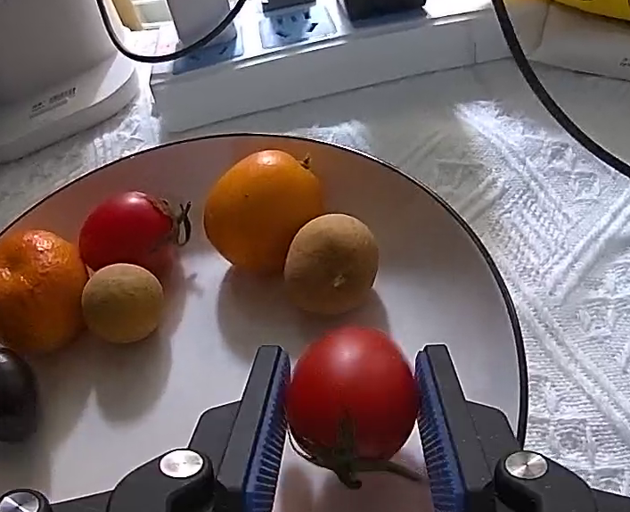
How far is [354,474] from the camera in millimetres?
112

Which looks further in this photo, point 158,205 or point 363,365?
point 158,205

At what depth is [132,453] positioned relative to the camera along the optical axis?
0.455ft

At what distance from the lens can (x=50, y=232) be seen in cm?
16.2

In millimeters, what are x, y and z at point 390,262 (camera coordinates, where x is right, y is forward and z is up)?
(22, 156, -2)

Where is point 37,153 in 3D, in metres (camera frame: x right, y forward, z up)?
(-0.145, 0.257, 0.051)

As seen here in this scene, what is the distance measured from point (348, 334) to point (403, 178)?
58 mm

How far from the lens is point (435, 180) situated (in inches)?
7.59

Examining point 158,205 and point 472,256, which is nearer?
point 472,256

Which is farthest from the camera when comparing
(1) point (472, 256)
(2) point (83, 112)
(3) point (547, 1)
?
(2) point (83, 112)

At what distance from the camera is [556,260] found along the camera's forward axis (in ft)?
0.528

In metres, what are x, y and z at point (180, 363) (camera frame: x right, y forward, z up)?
(-0.040, 0.156, -0.032)

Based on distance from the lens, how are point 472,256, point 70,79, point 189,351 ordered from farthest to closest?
point 70,79
point 189,351
point 472,256

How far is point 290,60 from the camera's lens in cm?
22.5

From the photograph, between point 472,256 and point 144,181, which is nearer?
point 472,256

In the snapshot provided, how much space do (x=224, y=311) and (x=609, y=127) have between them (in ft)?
0.535

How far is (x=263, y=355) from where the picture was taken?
0.117 meters

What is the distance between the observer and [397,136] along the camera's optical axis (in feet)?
0.697

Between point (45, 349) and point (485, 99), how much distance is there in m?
0.194

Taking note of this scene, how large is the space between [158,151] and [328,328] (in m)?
0.089

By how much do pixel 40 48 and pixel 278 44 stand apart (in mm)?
142

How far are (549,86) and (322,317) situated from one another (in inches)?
5.81

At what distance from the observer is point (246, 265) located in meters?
0.167
